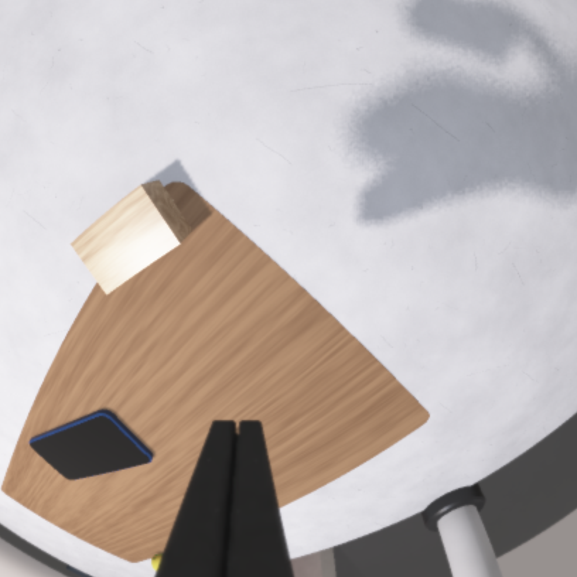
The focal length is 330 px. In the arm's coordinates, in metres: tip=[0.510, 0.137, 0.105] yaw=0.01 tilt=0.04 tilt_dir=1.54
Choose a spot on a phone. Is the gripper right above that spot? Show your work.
Phone: pixel (91, 446)
Going straight down, the gripper lands at: (256, 274)
Gap right in the image ≈ -0.169 m
Gap up in the image ≈ -0.162 m
Image right, in the arm's axes = (cos(yaw), sin(yaw)) = (cos(0.01), sin(0.01)) = (1.000, 0.010)
Image up, in the arm's axes = (-sin(yaw), cos(yaw)) = (-0.010, 1.000)
Move = gap right × image right + gap up × image up = -0.169 × (1.000, 0.010) + (-0.162) × (-0.010, 1.000) = (-0.167, -0.164) m
Target = tip + move = (0.510, 0.137) + (-0.167, -0.164) = (0.343, -0.027) m
Distance to move = √((-0.167)² + (-0.164)²) = 0.234 m
Lined up (within 0.02 m)? 0.234 ≥ 0.02, so no
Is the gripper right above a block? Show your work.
Block: pixel (132, 235)
Going straight down, the gripper lands at: (256, 274)
Gap right in the image ≈ -0.062 m
Gap up in the image ≈ 0.036 m
Image right, in the arm's axes = (cos(yaw), sin(yaw)) = (cos(0.01), sin(0.01)) = (1.000, 0.010)
Image up, in the arm's axes = (-sin(yaw), cos(yaw)) = (-0.010, 1.000)
Move = gap right × image right + gap up × image up = -0.062 × (1.000, 0.010) + 0.036 × (-0.010, 1.000) = (-0.062, 0.035) m
Target = tip + move = (0.510, 0.137) + (-0.062, 0.035) = (0.448, 0.172) m
Distance to move = √((-0.062)² + 0.035²) = 0.071 m
Lined up (within 0.02 m)? 0.071 ≥ 0.02, so no
